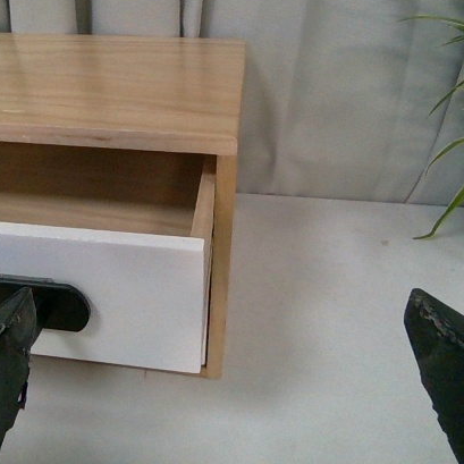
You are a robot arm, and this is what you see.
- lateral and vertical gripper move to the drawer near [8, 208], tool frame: Left: 13.9 cm, down: 11.5 cm.
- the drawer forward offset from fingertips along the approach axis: 22.6 cm.
